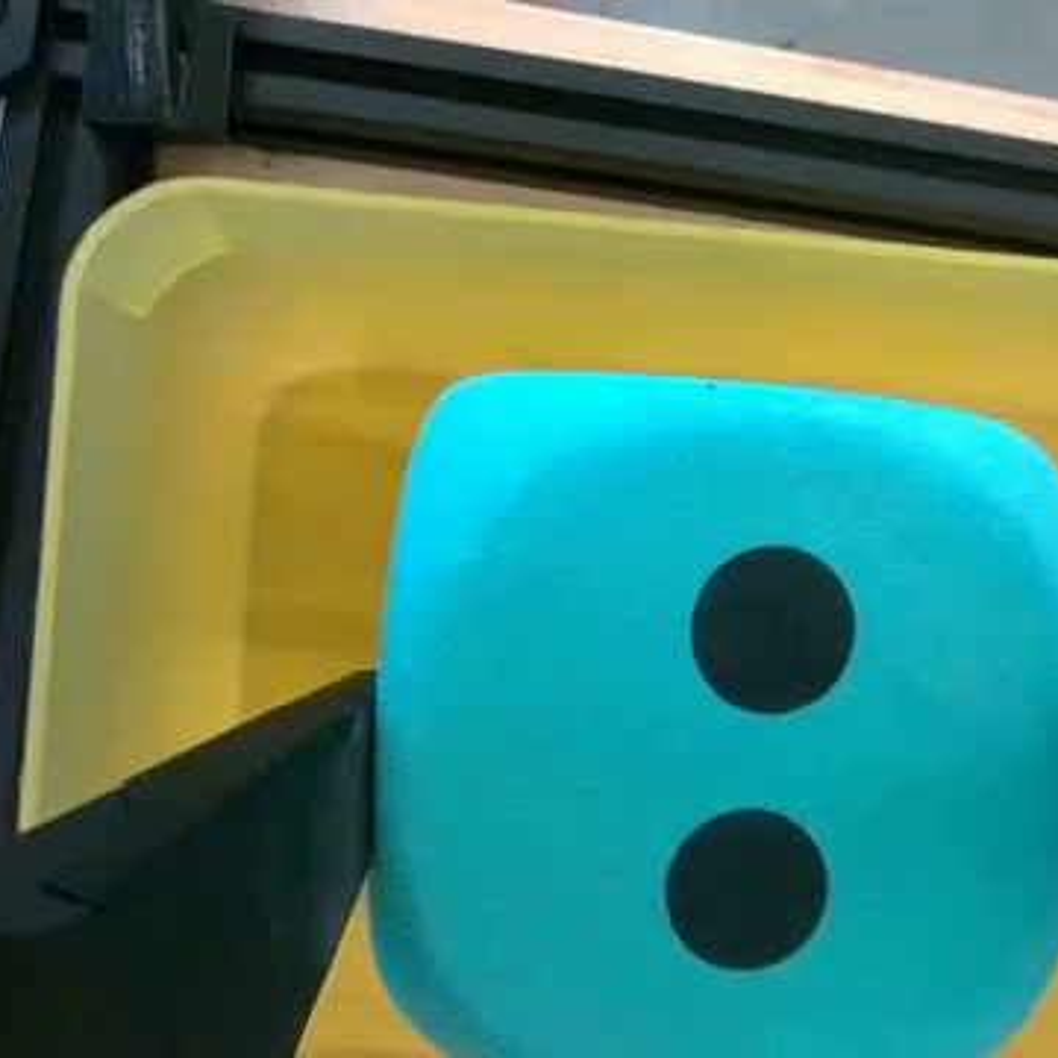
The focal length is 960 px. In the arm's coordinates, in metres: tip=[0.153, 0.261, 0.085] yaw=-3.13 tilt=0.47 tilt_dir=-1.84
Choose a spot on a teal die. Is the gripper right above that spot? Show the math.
Teal die: at (733, 706)
Where the gripper would land: (742, 703)
Error right in the picture ≈ -0.004 m
Error up in the picture ≈ 0.001 m
Picture right, in the arm's axes = (cos(yaw), sin(yaw)) = (cos(-3.13), sin(-3.13)) = (-1.000, -0.012)
Picture up, in the arm's axes = (-sin(yaw), cos(yaw)) = (0.012, -1.000)
Move = error right * picture right + error up * picture up = -0.004 * (-1.000, -0.012) + 0.001 * (0.012, -1.000) = (0.004, -0.001) m
New position = tip + move = (0.153, 0.261) + (0.004, -0.001) = (0.157, 0.260) m
Distance to move = sqrt(0.004^2 + (-0.001)^2) = 0.004 m
Lined up (within 0.02 m)? 0.004 < 0.02, so yes
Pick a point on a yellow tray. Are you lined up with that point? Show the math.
Yellow tray: at (148, 295)
Where the gripper would land: (742, 703)
Error right in the picture ≈ -0.084 m
Error up in the picture ≈ 0.061 m
Picture right, in the arm's axes = (cos(yaw), sin(yaw)) = (cos(-3.13), sin(-3.13)) = (-1.000, -0.012)
Picture up, in the arm's axes = (-sin(yaw), cos(yaw)) = (0.012, -1.000)
Move = error right * picture right + error up * picture up = -0.084 * (-1.000, -0.012) + 0.061 * (0.012, -1.000) = (0.085, -0.060) m
New position = tip + move = (0.153, 0.261) + (0.085, -0.060) = (0.238, 0.201) m
Distance to move = sqrt(0.085^2 + (-0.060)^2) = 0.104 m
Lined up (within 0.02 m)? 0.104 >= 0.02, so no
